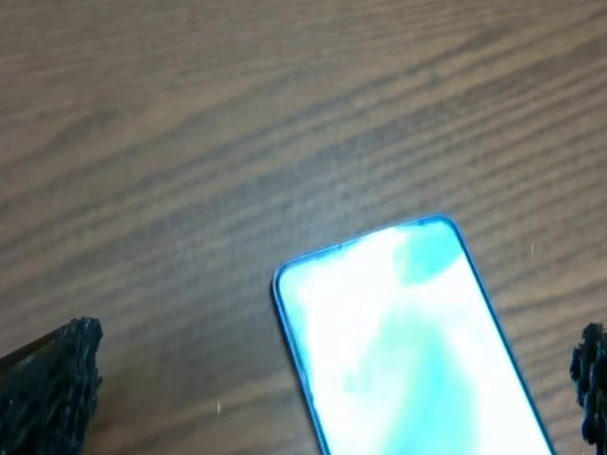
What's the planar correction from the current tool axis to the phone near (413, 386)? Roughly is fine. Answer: Right: 3 cm / down: 7 cm.
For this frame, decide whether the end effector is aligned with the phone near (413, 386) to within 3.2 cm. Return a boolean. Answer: False
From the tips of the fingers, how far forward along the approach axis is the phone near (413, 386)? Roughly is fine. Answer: 5 cm.
